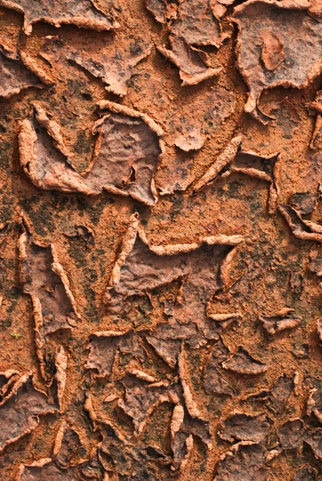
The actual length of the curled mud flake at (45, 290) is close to 8.5 cm.
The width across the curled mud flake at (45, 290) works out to 2.5 cm.
